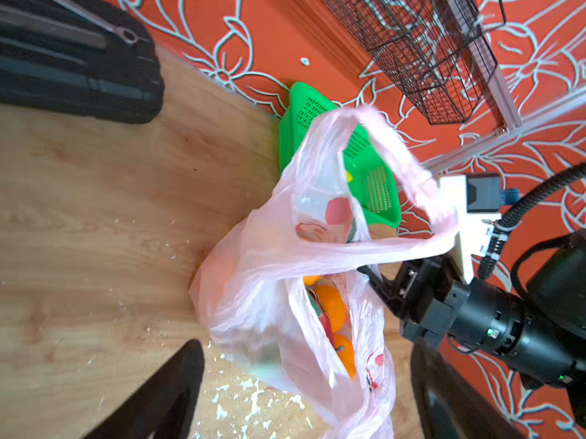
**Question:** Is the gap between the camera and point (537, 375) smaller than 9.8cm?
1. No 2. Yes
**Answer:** 1

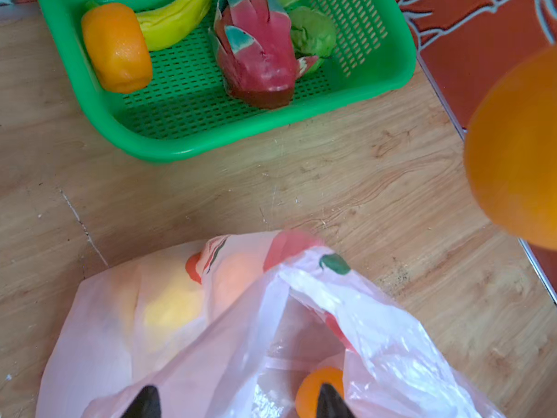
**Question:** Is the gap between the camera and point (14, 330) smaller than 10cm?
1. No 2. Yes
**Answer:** 1

